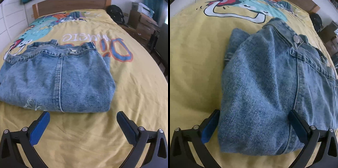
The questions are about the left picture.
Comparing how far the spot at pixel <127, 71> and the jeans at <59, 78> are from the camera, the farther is the spot at pixel <127, 71>.
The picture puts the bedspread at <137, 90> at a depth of 19.6 centimetres.
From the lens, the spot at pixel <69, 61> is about 23.2 centimetres away.
